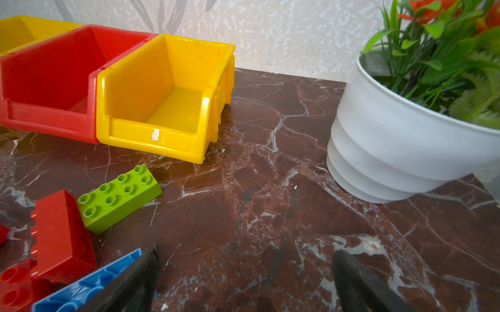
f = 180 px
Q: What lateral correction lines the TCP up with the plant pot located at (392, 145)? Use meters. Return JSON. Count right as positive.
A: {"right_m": 0.117}
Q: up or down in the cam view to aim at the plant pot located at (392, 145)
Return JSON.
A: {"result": "up"}
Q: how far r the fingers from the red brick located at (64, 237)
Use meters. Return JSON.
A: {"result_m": 0.141}
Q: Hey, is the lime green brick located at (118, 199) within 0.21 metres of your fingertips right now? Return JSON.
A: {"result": true}
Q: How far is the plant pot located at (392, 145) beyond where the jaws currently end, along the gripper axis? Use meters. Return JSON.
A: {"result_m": 0.066}
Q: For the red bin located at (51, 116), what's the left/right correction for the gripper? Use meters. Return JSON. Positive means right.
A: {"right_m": -0.218}
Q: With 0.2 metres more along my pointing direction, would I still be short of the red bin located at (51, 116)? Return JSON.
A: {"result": false}
